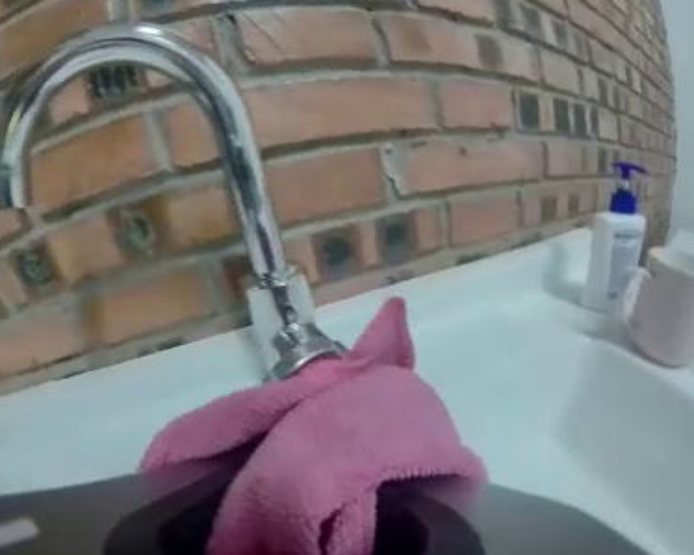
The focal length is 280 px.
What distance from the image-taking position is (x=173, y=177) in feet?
0.597

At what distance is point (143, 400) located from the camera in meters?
0.187

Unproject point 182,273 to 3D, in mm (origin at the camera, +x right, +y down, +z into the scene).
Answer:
(-133, -6, 205)

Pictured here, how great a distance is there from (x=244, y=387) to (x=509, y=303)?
291 millimetres

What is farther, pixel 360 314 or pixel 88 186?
pixel 360 314

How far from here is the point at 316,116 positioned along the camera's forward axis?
212 millimetres

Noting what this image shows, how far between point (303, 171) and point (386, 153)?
0.258ft

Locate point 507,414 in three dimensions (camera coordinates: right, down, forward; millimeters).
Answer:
(130, 104, 196)

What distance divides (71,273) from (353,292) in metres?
0.254

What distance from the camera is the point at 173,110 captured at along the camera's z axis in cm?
16.8

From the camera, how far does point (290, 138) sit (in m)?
0.210

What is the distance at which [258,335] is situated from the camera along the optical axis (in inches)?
6.84

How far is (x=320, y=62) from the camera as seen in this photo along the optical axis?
0.656 feet

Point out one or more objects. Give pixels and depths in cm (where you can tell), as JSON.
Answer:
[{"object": "chrome gooseneck faucet", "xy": [242, 188], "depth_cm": 14.1}, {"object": "pink terry cloth", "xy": [329, 459]}]

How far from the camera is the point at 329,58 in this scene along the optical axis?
20.2 centimetres

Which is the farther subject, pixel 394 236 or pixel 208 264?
pixel 394 236

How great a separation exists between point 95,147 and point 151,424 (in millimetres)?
225
